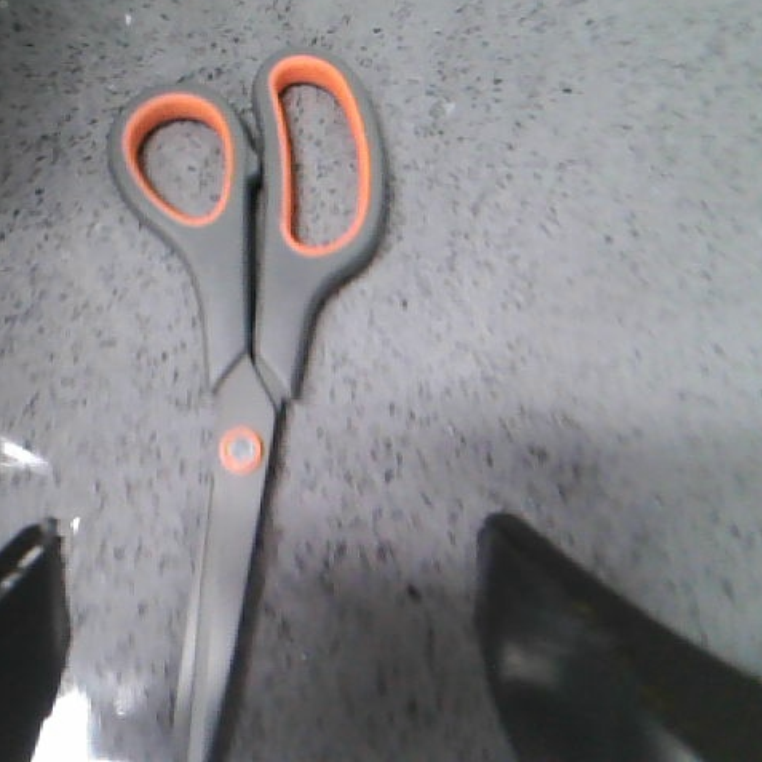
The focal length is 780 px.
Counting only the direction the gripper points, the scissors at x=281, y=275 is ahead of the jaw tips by 11 cm.
